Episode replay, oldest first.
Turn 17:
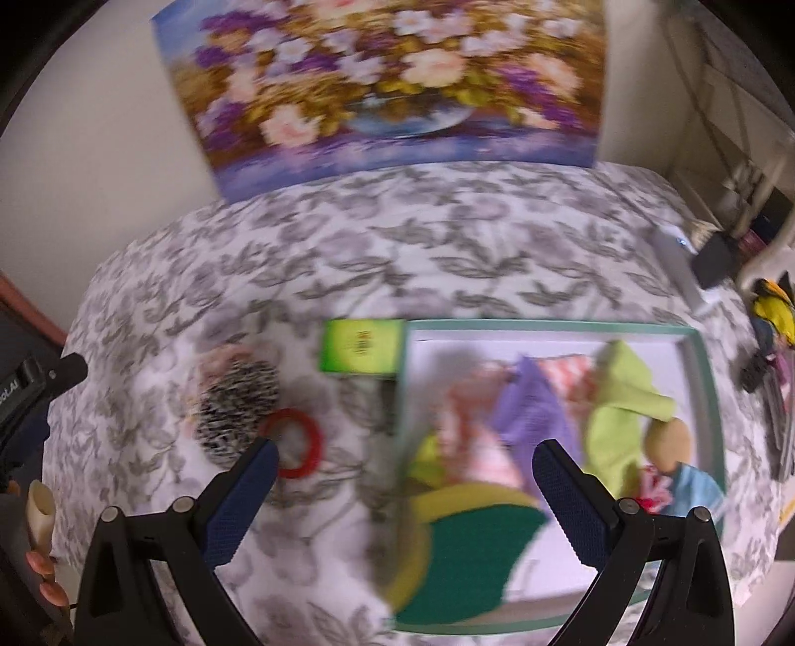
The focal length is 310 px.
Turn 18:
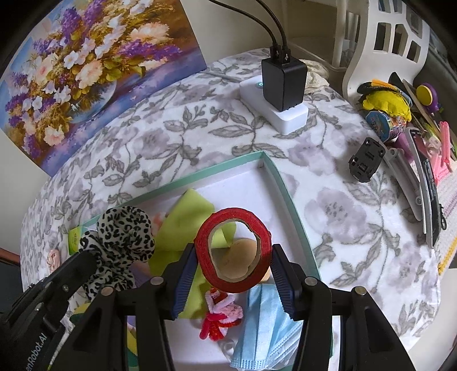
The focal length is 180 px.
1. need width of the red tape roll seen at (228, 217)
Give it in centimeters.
about 5.1 centimeters
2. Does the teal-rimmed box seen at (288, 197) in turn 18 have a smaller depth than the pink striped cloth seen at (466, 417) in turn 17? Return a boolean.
true
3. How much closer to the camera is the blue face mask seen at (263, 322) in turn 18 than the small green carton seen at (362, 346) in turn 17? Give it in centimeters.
11.5 centimeters
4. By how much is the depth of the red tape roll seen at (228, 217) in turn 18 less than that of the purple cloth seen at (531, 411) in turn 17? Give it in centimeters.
3.8 centimeters
